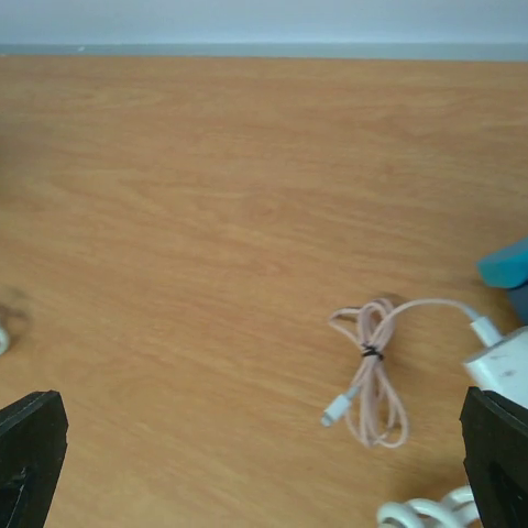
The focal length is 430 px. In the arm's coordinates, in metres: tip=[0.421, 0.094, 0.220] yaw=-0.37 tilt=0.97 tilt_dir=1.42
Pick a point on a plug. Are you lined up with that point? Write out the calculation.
Plug: at (520, 367)
Spot straight below the gripper: (364, 463)
Offset right in the picture ≈ 0.091 m
Offset up in the picture ≈ 0.043 m
Picture right, in the arm's axes = (cos(yaw), sin(yaw)) = (cos(-0.37), sin(-0.37)) = (0.932, -0.362)
Picture up, in the arm's axes = (-sin(yaw), cos(yaw)) = (0.362, 0.932)
Move = offset right * picture right + offset up * picture up = 0.091 * (0.932, -0.362) + 0.043 * (0.362, 0.932) = (0.100, 0.007) m
Goal = tip + move = (0.421, 0.094) + (0.100, 0.007) = (0.521, 0.101) m
Length of the move = sqrt(0.100^2 + 0.007^2) = 0.100 m
Lined up (within 0.02 m)? 0.100 >= 0.02, so no
